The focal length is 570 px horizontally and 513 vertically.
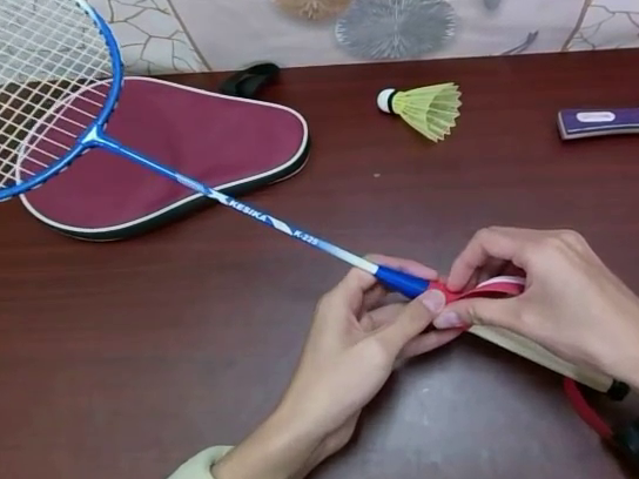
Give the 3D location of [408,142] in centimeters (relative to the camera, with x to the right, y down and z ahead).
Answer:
(9.1, -10.9, 56.3)

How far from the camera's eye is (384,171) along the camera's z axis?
1.819ft

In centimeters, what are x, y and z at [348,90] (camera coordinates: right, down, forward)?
(3.2, -18.2, 60.7)

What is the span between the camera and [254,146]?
1.829 feet

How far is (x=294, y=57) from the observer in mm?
606

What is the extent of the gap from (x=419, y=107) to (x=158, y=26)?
28.5 centimetres

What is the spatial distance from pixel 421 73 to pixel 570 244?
349 mm

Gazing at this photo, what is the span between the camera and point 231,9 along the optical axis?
1.768ft

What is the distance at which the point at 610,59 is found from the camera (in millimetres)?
573

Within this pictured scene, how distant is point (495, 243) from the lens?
0.355 meters

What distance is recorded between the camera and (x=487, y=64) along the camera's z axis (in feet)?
1.955

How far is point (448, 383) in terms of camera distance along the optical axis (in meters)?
0.460

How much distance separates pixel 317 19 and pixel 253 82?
10.5 cm

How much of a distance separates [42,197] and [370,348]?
1.306ft

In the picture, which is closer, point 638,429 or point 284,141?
point 638,429

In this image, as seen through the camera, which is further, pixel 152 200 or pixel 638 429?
pixel 152 200

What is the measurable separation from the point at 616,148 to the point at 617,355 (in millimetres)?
293

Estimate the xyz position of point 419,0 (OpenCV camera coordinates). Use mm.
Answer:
(94, -248, 503)

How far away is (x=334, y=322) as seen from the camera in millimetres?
373

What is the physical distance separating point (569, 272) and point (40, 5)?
413 mm

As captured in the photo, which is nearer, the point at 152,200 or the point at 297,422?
the point at 297,422
